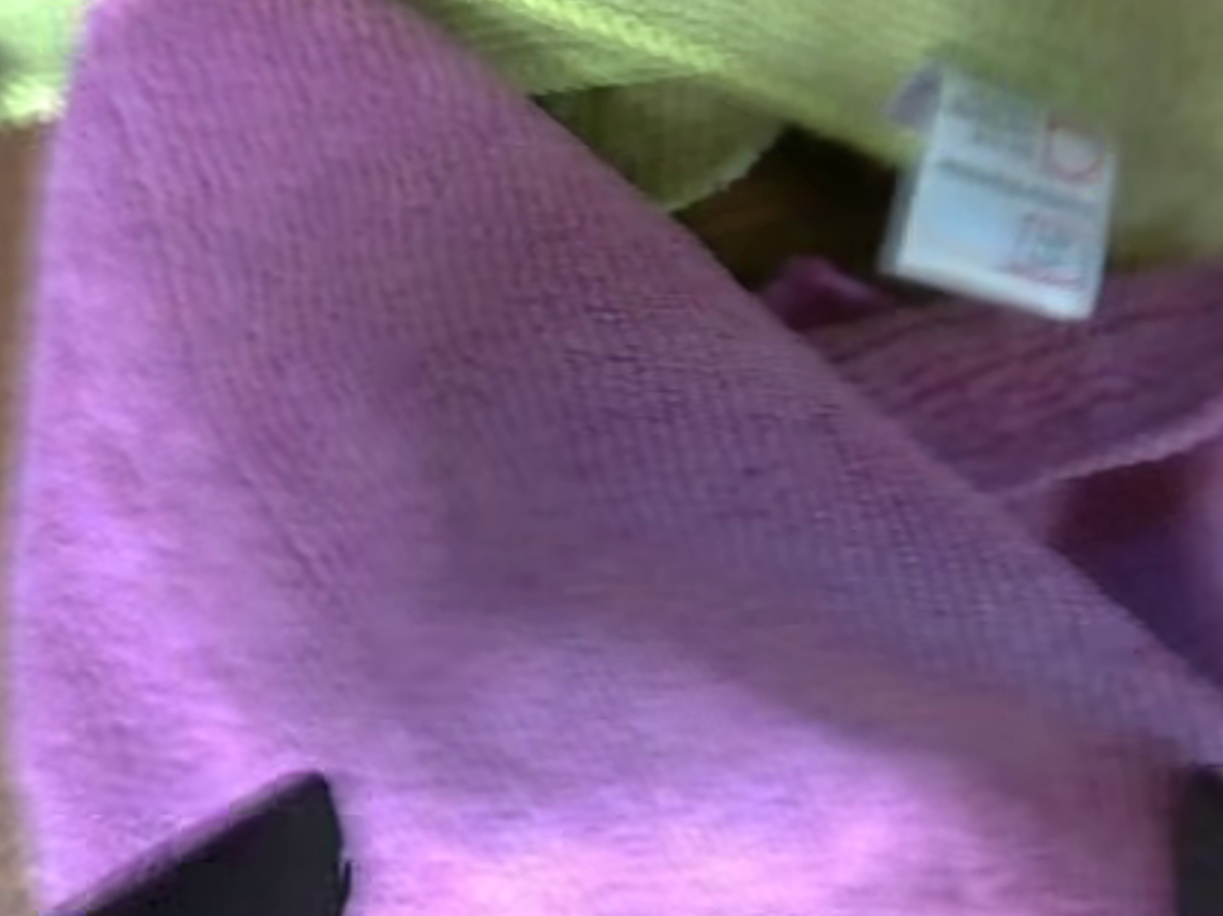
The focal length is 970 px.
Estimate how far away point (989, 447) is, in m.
0.119
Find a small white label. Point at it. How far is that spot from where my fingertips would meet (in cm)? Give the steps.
Where the fingertips would meet: at (742, 844), depth: about 9.5 cm
Small white label: at (995, 212), depth: about 10.0 cm
Forward = object depth - fingertip depth = 10.0 - 9.5 = 0.5 cm
Right of the fingertips: about 2.6 cm
Down from the fingertips: about -6.3 cm
Straight-line distance = sqrt(forward^2 + right^2 + down^2) = sqrt(0.5^2 + 2.6^2 + (-6.3)^2) = 6.8 cm
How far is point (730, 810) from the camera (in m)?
0.117
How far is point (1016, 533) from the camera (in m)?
0.101
